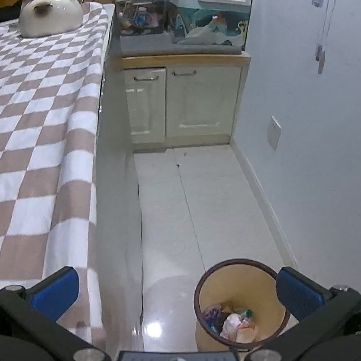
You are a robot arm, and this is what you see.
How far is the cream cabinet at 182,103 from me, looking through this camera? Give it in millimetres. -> roughly 1382 millimetres
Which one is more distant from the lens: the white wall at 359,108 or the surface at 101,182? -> the white wall at 359,108
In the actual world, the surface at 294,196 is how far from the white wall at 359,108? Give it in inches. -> roughly 17.5 inches
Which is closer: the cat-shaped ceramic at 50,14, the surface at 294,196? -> the cat-shaped ceramic at 50,14
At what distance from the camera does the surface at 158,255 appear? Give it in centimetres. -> roughly 108.4 centimetres
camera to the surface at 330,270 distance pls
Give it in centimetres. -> roughly 79.7 centimetres
